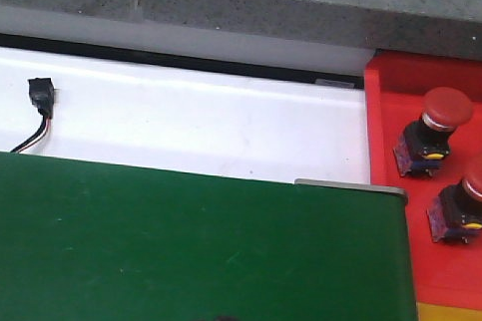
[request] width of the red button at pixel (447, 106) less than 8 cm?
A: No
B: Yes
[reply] B
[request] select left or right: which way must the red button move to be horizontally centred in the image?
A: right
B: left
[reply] B
